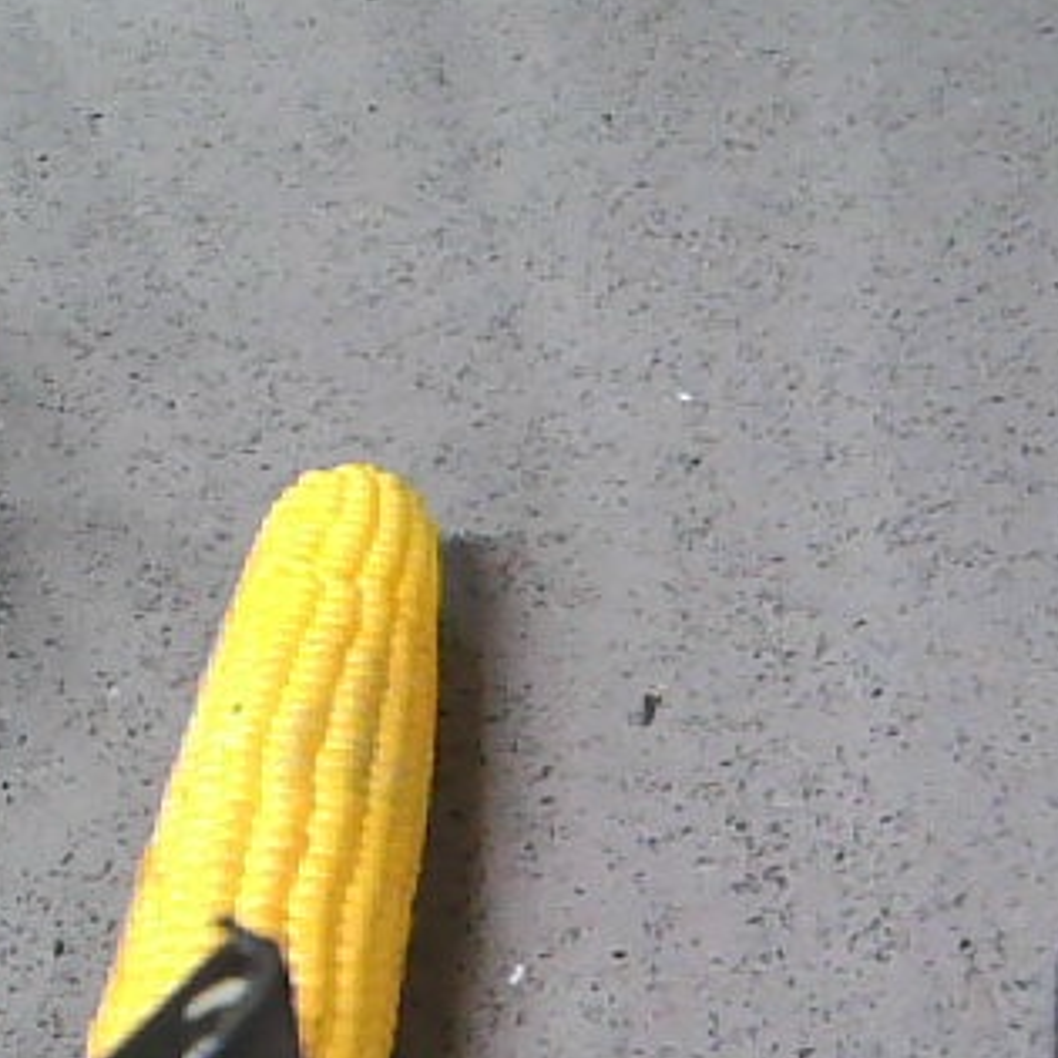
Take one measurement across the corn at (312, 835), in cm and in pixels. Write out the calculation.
Actual size: about 4.8 cm
Opposite edges: (165, 790), (419, 868)
Apparent size = sqrt((419 - 165)^2 + (868 - 790)^2) = 266 px
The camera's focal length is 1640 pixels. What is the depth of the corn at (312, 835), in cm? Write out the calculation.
Distance from the camera = focal length * actual size / apparent size = 1640 * 4.8 / 266 = 29.6 cm
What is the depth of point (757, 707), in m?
0.351
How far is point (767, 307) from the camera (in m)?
0.434
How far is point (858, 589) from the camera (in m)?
0.368
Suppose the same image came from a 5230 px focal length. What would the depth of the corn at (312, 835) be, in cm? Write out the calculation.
Distance from the camera = focal length * actual size / apparent size = 5230 * 4.8 / 266 = 94.4 cm
